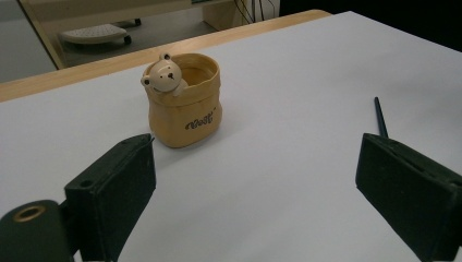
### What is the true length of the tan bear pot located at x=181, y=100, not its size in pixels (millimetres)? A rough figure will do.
It's 102 mm long.

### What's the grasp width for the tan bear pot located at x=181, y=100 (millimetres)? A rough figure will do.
Roughly 73 mm.

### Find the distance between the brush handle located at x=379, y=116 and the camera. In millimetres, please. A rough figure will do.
The camera is 308 mm from the brush handle located at x=379, y=116.

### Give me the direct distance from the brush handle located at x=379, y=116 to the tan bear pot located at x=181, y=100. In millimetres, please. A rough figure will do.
Roughly 257 mm in a straight line.

